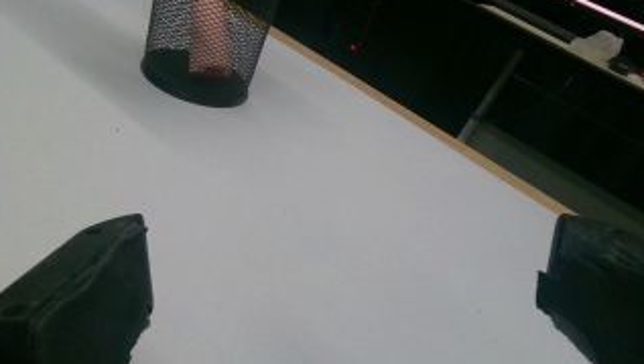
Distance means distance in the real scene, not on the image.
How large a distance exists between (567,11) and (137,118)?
5.165 ft

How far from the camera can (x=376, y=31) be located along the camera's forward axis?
1.84m

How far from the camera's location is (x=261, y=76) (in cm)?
40.7

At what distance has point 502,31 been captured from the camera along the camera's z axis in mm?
1086

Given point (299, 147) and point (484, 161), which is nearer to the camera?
point (299, 147)

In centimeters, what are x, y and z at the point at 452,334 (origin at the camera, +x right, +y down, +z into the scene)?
(6.6, 7.8, 22.3)

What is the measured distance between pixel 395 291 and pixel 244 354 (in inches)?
3.76

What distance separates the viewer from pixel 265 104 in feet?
1.19

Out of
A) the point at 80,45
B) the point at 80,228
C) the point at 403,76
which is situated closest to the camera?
the point at 80,228

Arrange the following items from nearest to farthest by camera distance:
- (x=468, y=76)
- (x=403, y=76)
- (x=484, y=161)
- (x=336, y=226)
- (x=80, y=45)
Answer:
(x=336, y=226) → (x=80, y=45) → (x=484, y=161) → (x=468, y=76) → (x=403, y=76)

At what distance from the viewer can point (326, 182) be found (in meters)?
0.30

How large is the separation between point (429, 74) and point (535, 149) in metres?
0.49

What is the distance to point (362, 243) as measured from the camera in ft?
0.85

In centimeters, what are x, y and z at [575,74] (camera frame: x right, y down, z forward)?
(58.1, -24.6, 103.5)

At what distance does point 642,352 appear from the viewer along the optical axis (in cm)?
6.6

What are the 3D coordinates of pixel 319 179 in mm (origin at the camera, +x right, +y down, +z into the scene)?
(-2, -1, 297)

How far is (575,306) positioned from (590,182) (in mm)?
1808

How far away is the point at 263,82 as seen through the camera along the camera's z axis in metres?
0.40

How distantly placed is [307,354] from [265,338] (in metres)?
0.02

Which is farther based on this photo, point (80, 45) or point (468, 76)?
point (468, 76)

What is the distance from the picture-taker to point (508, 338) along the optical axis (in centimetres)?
23.7

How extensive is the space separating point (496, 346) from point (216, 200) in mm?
167

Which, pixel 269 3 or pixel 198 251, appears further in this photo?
pixel 269 3
